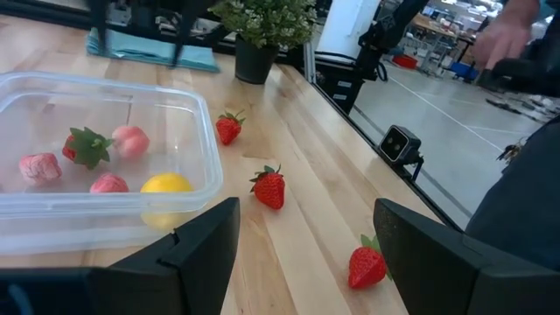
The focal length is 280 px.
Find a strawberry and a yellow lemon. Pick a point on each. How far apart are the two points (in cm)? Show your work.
Strawberry: at (86, 145), depth ≈ 26.3 cm
Yellow lemon: at (166, 183), depth ≈ 22.5 cm
Gap in the image plane ≈ 9.7 cm
Depth gap = 26.3 - 22.5 = 3.8 cm
Total distance = sqrt(gap in the image plane^2 + depth gap^2) = sqrt(9.7^2 + 3.8^2) = 10.4 cm
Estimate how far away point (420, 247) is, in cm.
7.7
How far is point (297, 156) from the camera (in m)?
0.398
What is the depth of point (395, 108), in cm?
306.6
